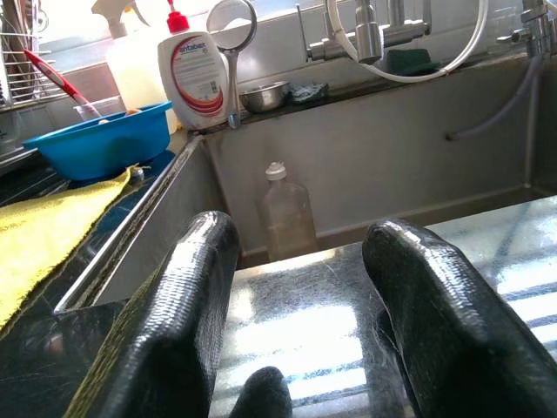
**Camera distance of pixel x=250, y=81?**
568 mm

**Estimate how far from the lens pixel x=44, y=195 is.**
389 mm

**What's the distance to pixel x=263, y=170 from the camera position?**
587 mm

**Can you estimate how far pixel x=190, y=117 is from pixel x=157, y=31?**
131 mm

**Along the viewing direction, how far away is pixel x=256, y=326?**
114 mm

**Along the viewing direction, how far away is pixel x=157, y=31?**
511 mm

